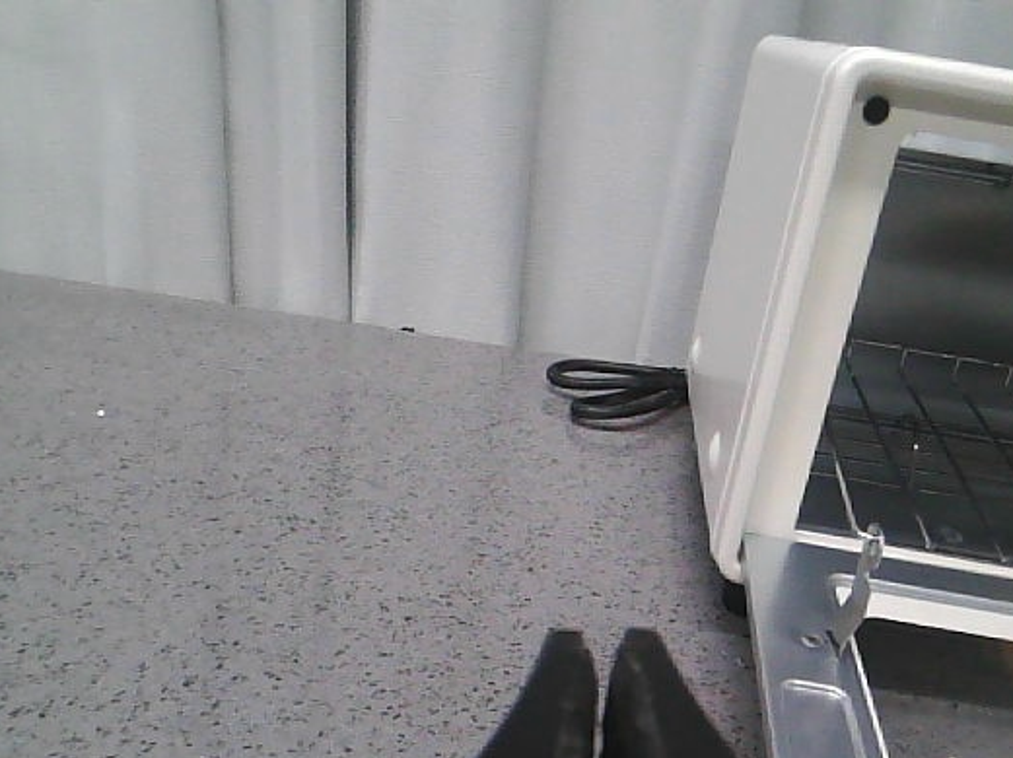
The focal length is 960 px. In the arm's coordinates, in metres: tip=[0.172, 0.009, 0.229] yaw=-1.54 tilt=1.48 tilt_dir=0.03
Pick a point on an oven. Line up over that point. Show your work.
Oven: pixel (957, 243)
Spot straight below the gripper: below the image
Gap right in the image ≈ 0.188 m
Gap up in the image ≈ 0.390 m
Image right, in the arm's axes = (cos(yaw), sin(yaw)) = (cos(-1.54), sin(-1.54)) = (0.031, -1.000)
Image up, in the arm's axes = (-sin(yaw), cos(yaw)) = (1.000, 0.031)
Move = gap right × image right + gap up × image up = 0.188 × (0.031, -1.000) + 0.390 × (1.000, 0.031) = (0.396, -0.176) m
New position = tip + move = (0.172, 0.009) + (0.396, -0.176) = (0.568, -0.167) m
Distance to move = √(0.396² + (-0.176)²) = 0.433 m
Lined up already (within 0.02 m)? 0.433 ≥ 0.02, so no
